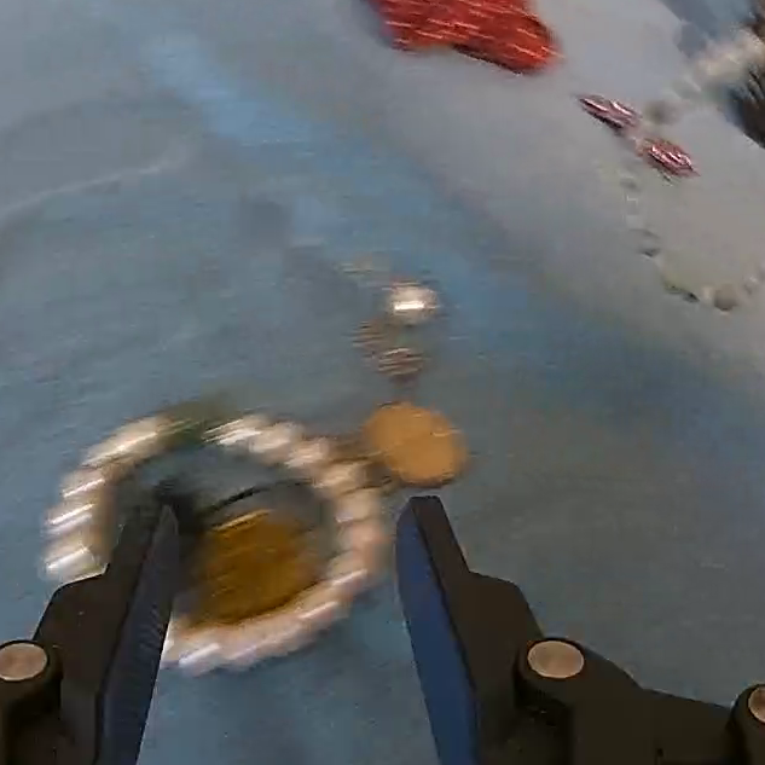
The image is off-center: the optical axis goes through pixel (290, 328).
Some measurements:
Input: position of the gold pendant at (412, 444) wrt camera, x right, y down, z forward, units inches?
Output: (1.3, 1.2, 7.4)
